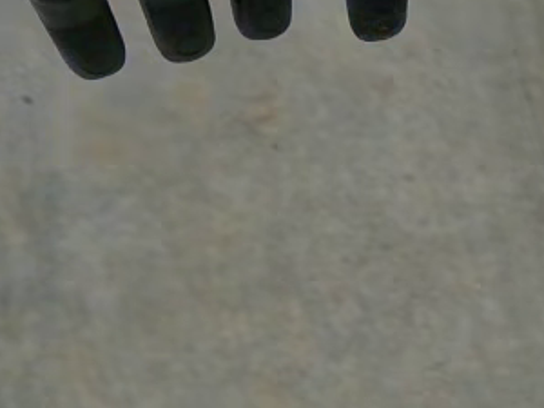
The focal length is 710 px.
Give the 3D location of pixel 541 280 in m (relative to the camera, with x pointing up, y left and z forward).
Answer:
(-0.070, -0.248, 0.627)

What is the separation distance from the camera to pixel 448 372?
0.63 m

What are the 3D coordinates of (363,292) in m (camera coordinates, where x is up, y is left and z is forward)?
(-0.081, -0.084, 0.639)

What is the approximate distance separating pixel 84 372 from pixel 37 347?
46 mm

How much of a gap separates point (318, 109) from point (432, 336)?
0.755ft

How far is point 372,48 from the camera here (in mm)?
645

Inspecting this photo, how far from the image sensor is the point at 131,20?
0.66 meters

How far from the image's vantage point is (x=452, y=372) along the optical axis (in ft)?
2.07

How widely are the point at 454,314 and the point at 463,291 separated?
23 mm

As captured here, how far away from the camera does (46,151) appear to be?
0.67m

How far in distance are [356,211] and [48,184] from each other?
0.27 metres

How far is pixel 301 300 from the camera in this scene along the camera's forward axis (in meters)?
0.64

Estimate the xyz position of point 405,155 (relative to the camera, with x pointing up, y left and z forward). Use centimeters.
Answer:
(4.4, -12.1, 64.0)

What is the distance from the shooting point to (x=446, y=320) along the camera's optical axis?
0.63m

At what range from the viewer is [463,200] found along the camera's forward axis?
634mm

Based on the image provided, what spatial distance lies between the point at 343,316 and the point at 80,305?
232 millimetres

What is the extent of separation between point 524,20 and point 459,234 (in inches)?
8.06

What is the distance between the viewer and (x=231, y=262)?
650 mm
